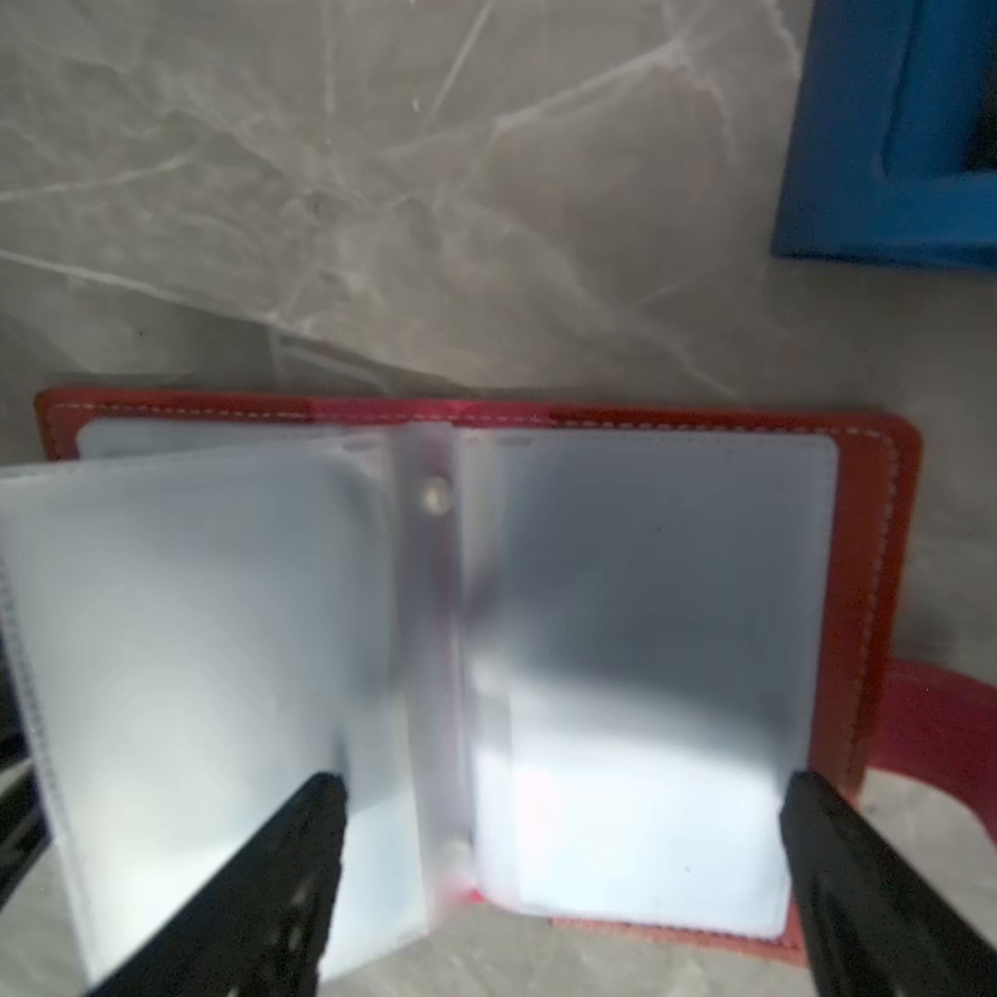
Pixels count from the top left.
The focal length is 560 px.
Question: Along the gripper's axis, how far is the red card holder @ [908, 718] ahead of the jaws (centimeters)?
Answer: Roughly 0.7 centimeters

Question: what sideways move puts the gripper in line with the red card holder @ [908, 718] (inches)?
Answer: 2.4 inches right

